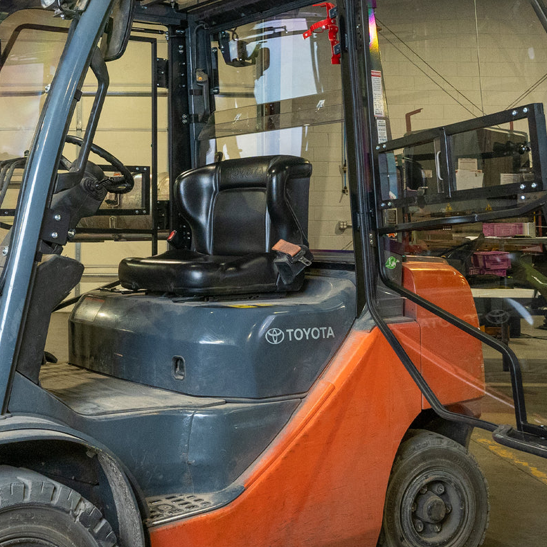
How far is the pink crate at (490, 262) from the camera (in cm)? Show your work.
Edges: (471, 262), (511, 265)
True size ≈ 15.8 cm
Size in the image = √((511 - 471)² + (265 - 262)²) = 40 px
Focal length ≈ 780 px
Depth = focal length × true size / size in the image = 780 × 15.8 / 40 = 308.1 cm
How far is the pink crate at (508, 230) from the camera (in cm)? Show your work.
Edges: (482, 229), (534, 229)
True size ≈ 18.5 cm
Size in the image = 534 - 482 = 52 px
Depth = focal length × true size / size in the image = 780 × 18.5 / 52 = 277.5 cm
